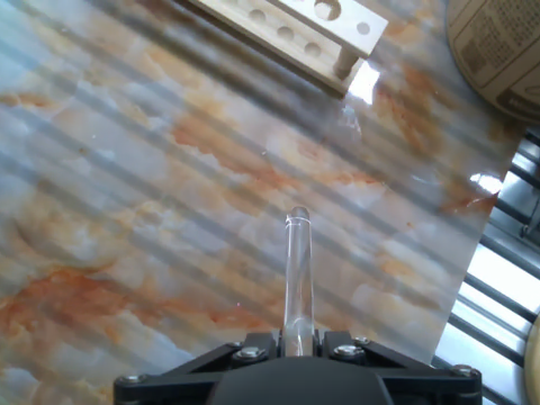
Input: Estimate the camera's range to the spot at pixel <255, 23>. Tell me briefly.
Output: Around 0.467 m.
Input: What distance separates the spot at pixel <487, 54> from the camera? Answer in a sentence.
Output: It's 0.444 m away.
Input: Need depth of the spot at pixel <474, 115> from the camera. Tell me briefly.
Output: About 0.486 m from the camera.
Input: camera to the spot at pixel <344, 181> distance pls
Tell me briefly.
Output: Somewhere near 0.457 m.
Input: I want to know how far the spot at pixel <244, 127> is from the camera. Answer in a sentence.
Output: The spot at pixel <244, 127> sits about 0.457 m away.
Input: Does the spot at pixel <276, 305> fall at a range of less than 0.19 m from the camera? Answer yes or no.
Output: no
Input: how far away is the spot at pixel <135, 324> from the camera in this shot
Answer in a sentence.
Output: The depth is 0.415 m.
